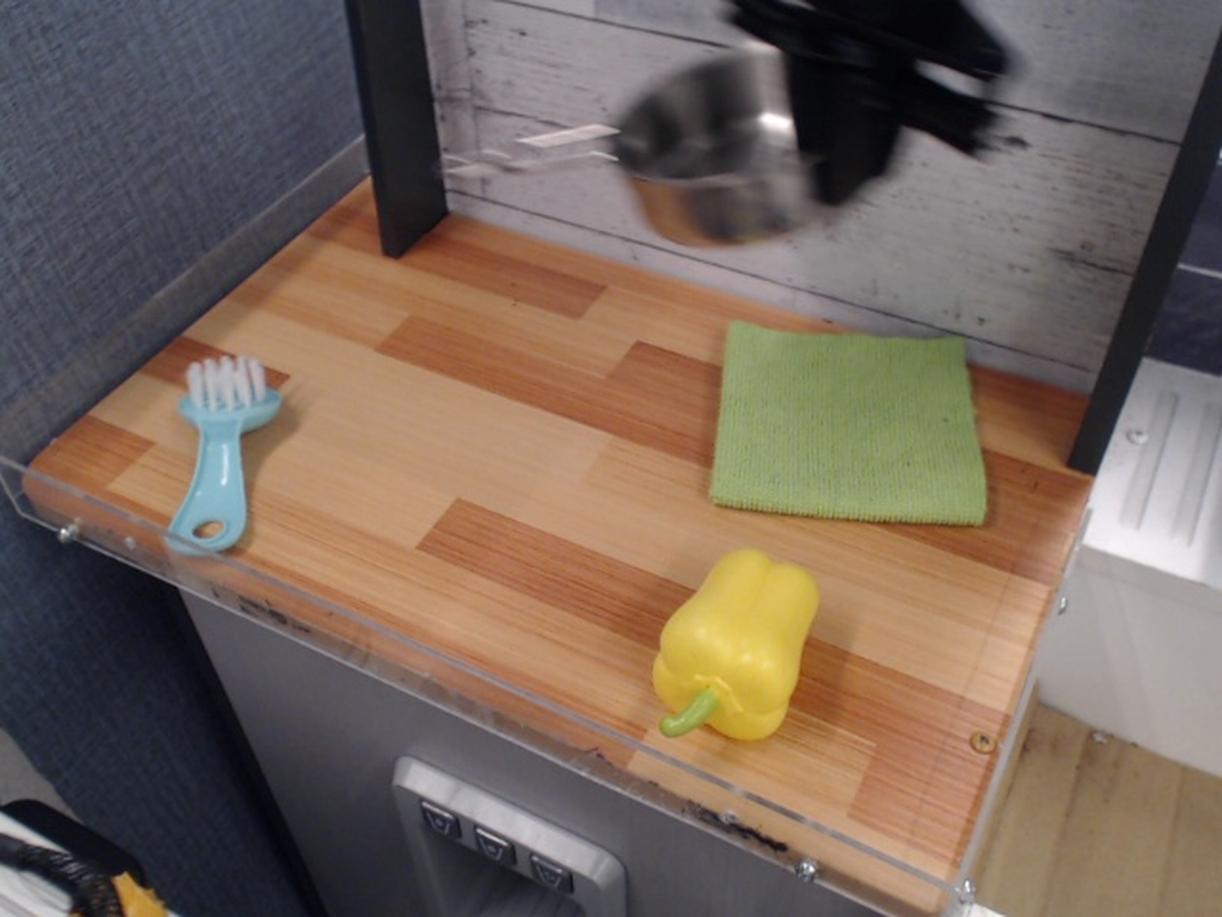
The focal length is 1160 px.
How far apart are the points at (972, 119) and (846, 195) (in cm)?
5.5
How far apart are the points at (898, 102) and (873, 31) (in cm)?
2.5
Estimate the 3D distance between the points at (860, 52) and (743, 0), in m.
0.047
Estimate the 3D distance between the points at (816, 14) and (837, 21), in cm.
2.3
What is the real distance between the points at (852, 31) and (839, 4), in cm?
0.8
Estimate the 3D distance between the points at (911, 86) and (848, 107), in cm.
1.9
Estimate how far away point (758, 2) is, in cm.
37.0
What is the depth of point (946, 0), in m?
0.331
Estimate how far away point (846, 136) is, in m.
0.353
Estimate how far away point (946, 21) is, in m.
0.324
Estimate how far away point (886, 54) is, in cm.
33.6
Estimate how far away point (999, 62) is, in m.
0.311
